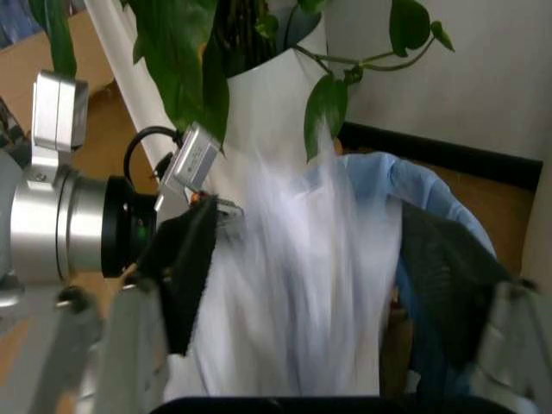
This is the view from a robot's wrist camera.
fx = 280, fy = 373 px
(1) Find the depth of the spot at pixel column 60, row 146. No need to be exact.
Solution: 22 centimetres
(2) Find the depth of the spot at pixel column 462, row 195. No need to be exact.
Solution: 75 centimetres
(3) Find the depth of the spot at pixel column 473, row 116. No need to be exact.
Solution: 72 centimetres
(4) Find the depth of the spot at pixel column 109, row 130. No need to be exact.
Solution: 100 centimetres
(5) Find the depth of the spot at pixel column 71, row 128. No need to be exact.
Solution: 22 centimetres
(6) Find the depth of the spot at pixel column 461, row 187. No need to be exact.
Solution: 76 centimetres
